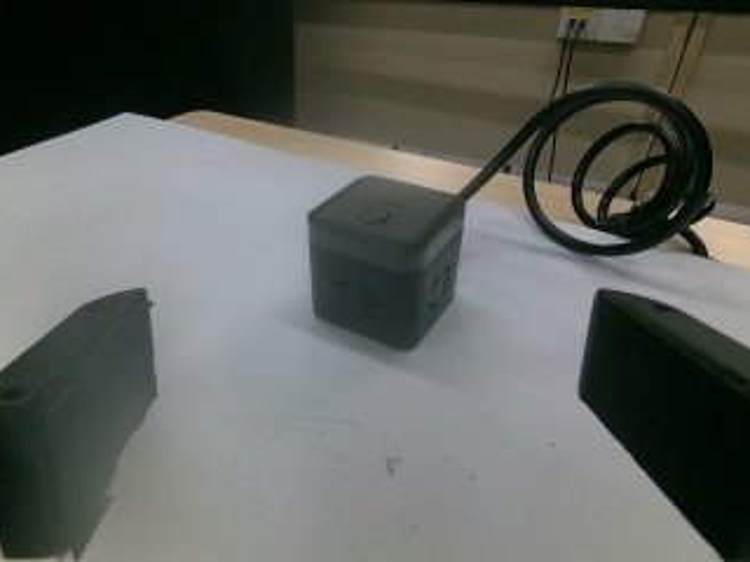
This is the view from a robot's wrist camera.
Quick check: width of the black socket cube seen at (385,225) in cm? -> approximately 7.4 centimetres
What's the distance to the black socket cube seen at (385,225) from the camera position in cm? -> approximately 22.3 centimetres
